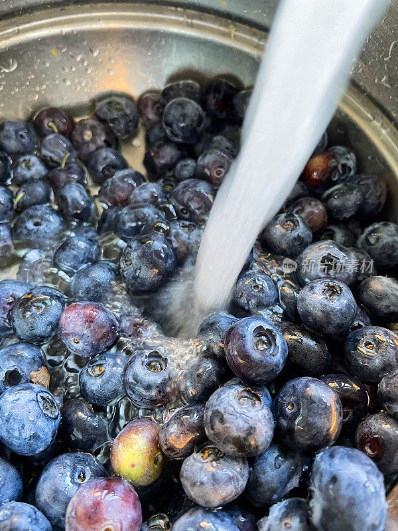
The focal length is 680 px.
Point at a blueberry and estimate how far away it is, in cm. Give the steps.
Position in the image: (308, 415)
Edge pixels: (300, 378), (315, 451)
Span in pixels = √((315 − 300)² + (451 − 378)²) = 75 px
Actual span ≈ 1.5 cm
Depth = focal length × actual span ÷ span in pixels = 680 × 1.5 ÷ 75 = 13.6 cm
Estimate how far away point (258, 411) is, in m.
0.133
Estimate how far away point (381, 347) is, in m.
0.157
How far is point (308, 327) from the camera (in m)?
0.162
